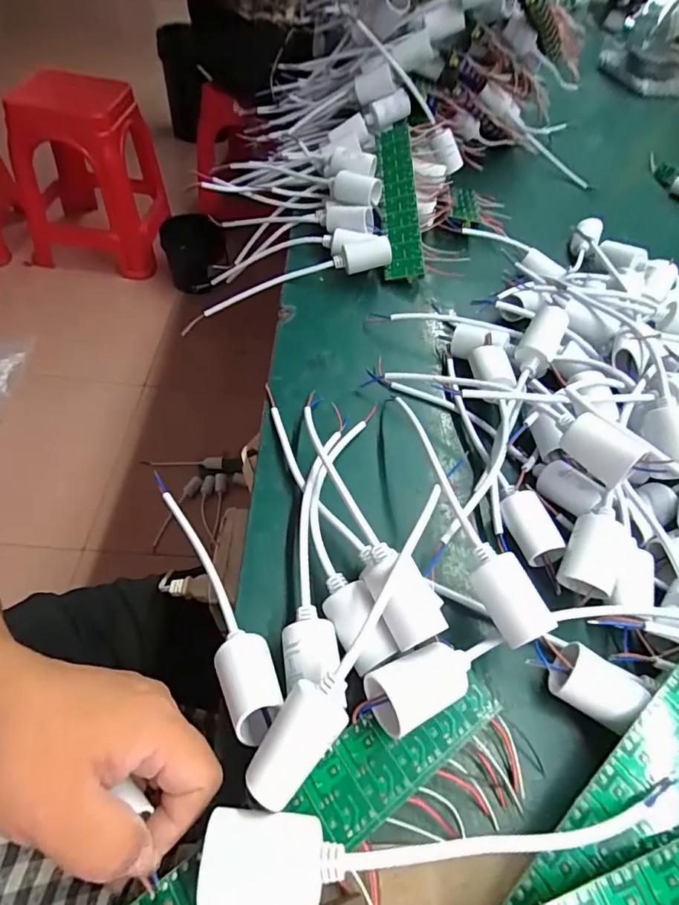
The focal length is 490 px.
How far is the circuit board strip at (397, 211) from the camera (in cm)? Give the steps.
Opposite edges: (398, 123), (409, 282)
Physical span ≈ 16.5 cm
Span in the image = √((409 − 398)² + (282 − 123)²) = 159 px
Distance = focal length × physical span ÷ span in the image = 490 × 16.5 ÷ 159 = 50.8 cm
